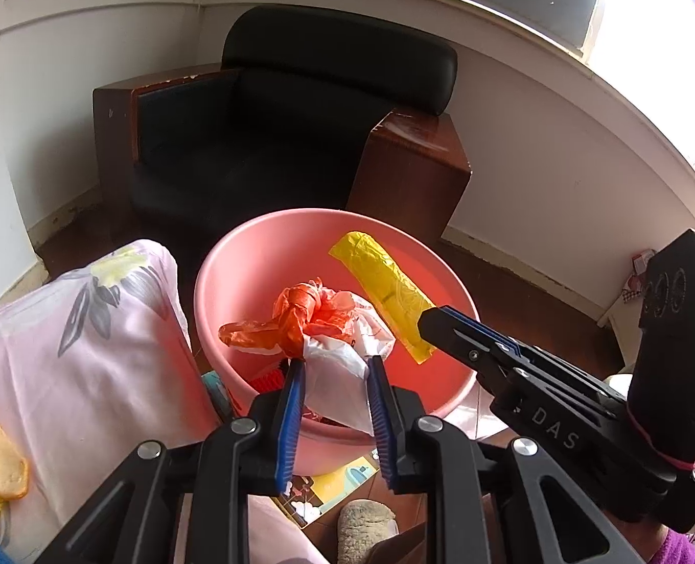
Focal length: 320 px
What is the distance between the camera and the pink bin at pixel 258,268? 28.8 cm
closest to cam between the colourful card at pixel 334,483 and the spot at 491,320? The colourful card at pixel 334,483
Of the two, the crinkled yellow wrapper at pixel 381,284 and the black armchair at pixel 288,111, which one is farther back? The black armchair
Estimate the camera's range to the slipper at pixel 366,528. 44.1 cm
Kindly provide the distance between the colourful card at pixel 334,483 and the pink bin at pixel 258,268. 27.2 cm
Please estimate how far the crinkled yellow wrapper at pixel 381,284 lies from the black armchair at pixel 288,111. 88.5 cm
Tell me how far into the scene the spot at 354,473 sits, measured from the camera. 34.5 cm
